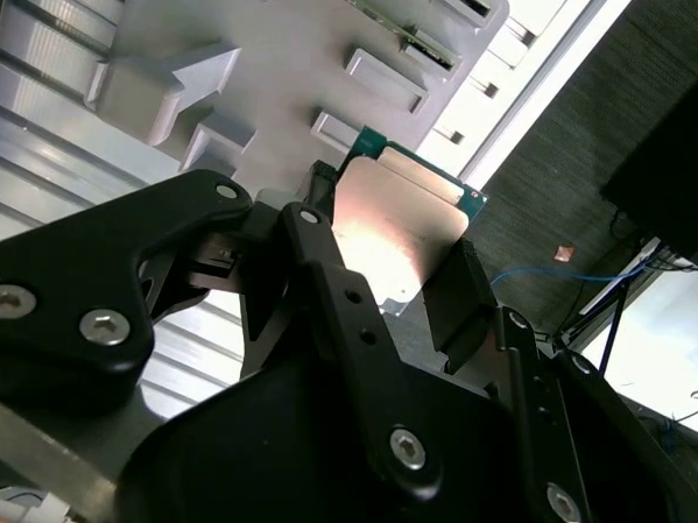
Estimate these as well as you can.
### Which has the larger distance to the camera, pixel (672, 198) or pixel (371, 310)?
pixel (672, 198)

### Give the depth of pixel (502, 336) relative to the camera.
11 cm

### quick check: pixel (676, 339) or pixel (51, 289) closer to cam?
pixel (51, 289)

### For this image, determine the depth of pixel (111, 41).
31 cm

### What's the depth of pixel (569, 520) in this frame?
7 cm

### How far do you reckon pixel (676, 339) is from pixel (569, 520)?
159 cm

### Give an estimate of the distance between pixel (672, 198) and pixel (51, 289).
124 cm

